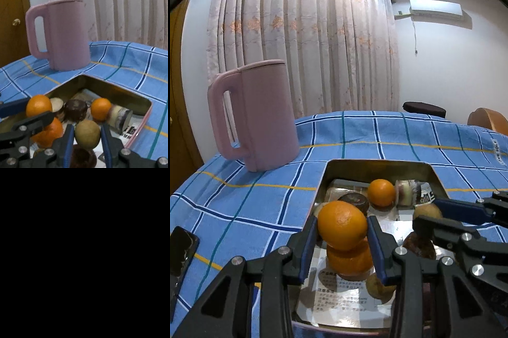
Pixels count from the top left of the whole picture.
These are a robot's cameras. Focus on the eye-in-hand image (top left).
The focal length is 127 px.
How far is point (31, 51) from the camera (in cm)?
32.1
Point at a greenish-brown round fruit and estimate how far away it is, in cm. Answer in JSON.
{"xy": [87, 137], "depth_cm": 11.0}
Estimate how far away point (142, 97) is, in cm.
17.1
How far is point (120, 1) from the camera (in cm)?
82.9
